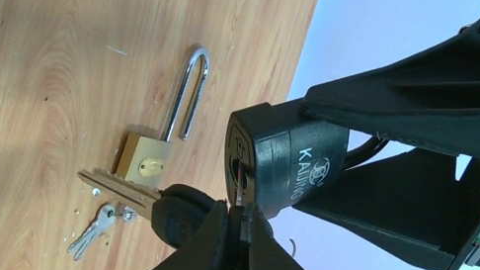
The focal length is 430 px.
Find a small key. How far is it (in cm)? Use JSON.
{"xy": [105, 219], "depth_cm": 30.0}
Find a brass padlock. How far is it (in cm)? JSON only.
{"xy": [145, 152], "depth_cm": 29.8}
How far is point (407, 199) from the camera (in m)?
0.212
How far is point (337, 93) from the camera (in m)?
0.171
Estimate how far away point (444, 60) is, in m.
0.185
